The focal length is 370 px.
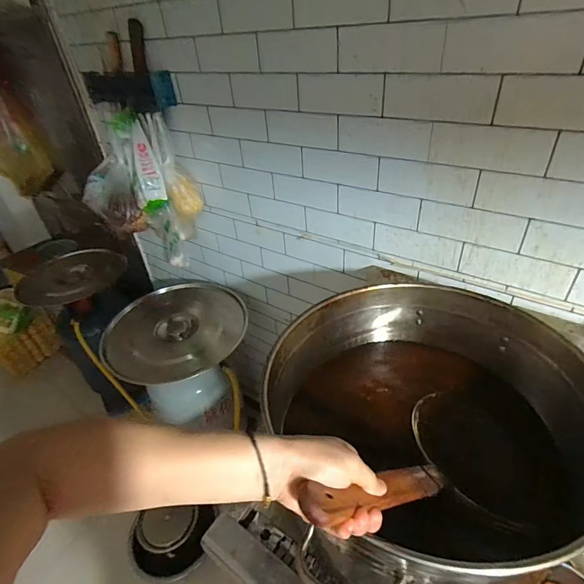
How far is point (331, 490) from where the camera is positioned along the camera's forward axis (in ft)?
0.975

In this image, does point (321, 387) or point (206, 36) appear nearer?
point (321, 387)

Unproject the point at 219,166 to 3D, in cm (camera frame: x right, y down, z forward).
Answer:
(-20.9, -35.9, 105.0)

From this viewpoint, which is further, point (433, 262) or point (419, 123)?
point (433, 262)

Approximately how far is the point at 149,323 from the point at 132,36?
2.652 feet

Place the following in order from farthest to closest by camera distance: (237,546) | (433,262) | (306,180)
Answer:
(306,180), (433,262), (237,546)

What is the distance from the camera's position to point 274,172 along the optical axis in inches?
36.84

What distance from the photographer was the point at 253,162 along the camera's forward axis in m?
0.958

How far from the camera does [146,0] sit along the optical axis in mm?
891

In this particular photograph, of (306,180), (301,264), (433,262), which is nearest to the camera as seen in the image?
(433,262)

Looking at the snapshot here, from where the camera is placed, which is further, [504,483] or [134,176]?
[134,176]

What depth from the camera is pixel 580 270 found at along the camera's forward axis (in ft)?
2.117

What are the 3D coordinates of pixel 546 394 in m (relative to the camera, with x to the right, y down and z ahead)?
(0.406, 0.164, 0.587)

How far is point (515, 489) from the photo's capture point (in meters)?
0.597

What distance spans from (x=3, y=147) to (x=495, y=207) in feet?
6.726

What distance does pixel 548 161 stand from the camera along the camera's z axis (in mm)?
590

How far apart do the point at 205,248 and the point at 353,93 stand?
76.3cm

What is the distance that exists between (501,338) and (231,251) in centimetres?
84.1

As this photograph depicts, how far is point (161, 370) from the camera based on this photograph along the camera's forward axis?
1.129 metres

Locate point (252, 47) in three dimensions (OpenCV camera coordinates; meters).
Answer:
(-0.084, -0.525, 0.790)

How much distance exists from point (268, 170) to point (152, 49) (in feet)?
1.444

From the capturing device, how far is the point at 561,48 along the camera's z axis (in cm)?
51.4

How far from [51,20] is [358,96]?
1083mm
